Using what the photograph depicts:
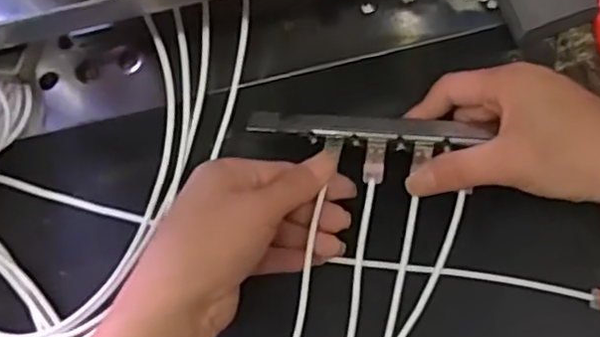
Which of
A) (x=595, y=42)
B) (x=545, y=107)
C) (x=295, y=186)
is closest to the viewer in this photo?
(x=545, y=107)

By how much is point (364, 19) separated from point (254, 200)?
18.2 cm

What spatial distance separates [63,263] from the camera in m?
0.45

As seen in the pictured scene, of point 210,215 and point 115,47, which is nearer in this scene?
point 210,215

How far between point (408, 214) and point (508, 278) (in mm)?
77

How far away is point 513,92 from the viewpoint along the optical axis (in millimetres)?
365

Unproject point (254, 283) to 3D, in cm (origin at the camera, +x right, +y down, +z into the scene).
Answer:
(-2.7, 7.1, 42.2)

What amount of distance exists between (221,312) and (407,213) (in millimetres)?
121

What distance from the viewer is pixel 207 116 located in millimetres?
449

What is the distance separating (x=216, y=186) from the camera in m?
0.38

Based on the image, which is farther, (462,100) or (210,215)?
(462,100)

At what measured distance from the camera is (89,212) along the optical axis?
1.506 feet

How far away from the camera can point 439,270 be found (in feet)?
1.27

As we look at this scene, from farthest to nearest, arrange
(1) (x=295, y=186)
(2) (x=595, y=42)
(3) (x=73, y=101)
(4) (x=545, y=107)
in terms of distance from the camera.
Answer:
(3) (x=73, y=101) → (2) (x=595, y=42) → (1) (x=295, y=186) → (4) (x=545, y=107)

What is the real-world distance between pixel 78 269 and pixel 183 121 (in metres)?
0.11

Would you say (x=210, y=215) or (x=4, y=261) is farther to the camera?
(x=4, y=261)

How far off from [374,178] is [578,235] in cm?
13.7

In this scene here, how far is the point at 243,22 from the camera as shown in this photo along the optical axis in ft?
1.49

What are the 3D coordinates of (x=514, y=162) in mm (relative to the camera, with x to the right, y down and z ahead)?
(120, -3, 362)

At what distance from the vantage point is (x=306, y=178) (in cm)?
39.9

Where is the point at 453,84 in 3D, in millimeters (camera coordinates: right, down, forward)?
(95, -52, 401)

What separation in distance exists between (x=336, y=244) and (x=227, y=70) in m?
0.14

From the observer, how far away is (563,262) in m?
0.41
